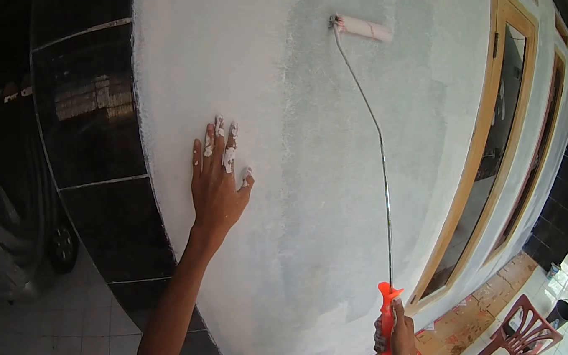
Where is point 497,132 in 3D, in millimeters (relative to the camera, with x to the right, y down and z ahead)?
(769, -167, 684)

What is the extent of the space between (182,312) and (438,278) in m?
2.086

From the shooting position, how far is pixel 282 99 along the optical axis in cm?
40.7

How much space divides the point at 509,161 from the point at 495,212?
315 mm

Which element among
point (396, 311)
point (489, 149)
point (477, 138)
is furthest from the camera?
point (489, 149)

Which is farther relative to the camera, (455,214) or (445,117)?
(455,214)

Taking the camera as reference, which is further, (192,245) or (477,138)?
(477,138)

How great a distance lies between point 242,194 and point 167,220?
16.5 centimetres

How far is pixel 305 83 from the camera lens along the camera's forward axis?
1.330 feet

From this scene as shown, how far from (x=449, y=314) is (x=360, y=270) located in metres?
1.567

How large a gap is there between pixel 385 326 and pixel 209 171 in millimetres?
380

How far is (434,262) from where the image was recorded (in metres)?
0.913

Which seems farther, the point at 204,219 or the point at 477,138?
the point at 477,138

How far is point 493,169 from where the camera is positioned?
79.6 centimetres

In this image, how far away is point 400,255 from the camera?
76.0 centimetres

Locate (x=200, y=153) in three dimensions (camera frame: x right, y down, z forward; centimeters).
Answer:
(-13.1, -3.8, 38.8)

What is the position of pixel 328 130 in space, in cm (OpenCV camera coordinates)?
(8.1, -8.6, 46.5)

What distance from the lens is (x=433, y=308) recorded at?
1.324 m

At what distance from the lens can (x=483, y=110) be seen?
0.593 meters

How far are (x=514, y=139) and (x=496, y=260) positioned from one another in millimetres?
1451

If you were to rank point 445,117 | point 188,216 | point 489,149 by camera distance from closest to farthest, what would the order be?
point 188,216 < point 445,117 < point 489,149

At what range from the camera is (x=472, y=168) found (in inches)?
27.66

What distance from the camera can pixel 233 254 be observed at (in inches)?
20.88
